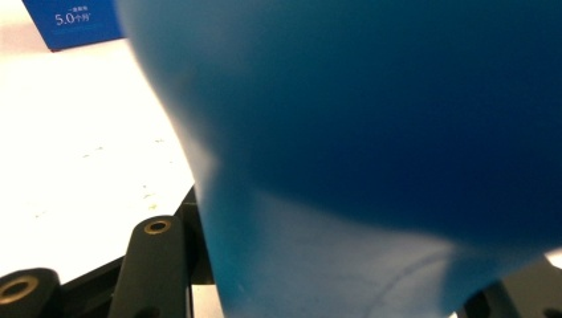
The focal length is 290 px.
Between pixel column 31, row 260 and pixel column 61, row 123, which is at greater depth? pixel column 61, row 123
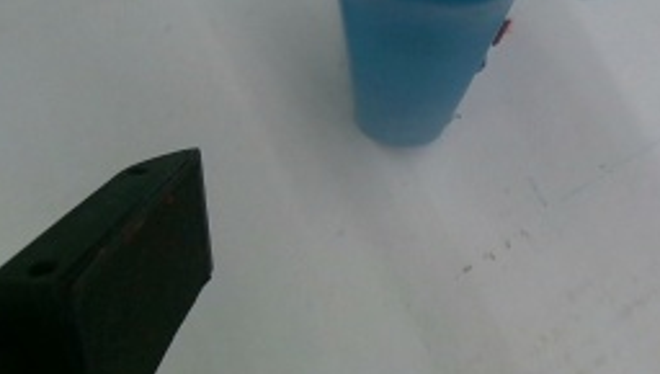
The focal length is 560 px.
Between pixel column 176, row 145 and pixel column 460, row 16, which is at greater depth? pixel column 176, row 145
